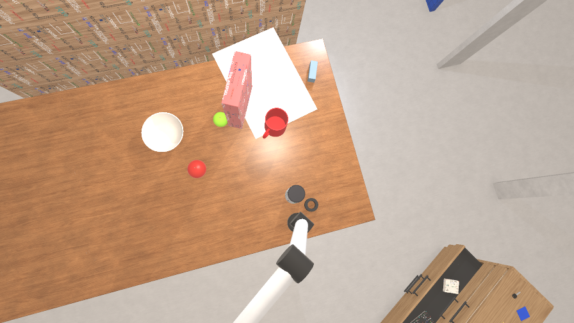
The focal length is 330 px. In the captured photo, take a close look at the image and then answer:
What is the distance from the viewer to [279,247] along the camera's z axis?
221.6 cm

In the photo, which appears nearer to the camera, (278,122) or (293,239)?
(293,239)

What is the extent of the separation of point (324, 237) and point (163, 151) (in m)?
1.336

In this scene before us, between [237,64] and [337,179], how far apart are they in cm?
60.5

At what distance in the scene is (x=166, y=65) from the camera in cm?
188.3

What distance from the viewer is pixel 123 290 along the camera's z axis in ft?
6.866

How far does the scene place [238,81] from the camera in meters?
1.095

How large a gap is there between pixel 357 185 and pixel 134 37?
1.228 metres

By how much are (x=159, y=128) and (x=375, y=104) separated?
162.4 cm

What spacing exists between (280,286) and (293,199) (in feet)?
1.622

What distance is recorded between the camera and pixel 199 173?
1.267 meters

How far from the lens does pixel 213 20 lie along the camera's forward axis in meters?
1.579

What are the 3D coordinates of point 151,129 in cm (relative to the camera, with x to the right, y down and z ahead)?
(-53.9, -12.9, 132.1)

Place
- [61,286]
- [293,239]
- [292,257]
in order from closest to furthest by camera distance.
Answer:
1. [292,257]
2. [293,239]
3. [61,286]

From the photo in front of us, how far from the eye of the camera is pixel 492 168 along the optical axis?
2.435 m

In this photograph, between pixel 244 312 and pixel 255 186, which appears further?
pixel 255 186

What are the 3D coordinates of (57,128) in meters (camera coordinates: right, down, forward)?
(-0.900, -0.130, 1.305)

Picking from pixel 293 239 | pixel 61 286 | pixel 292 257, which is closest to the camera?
pixel 292 257

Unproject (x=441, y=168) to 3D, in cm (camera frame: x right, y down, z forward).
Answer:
(111.3, 5.3, 240.0)

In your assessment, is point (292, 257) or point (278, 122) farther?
point (278, 122)

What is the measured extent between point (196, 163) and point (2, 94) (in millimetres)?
1869

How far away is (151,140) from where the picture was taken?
1313mm

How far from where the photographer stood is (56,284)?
1.219 meters
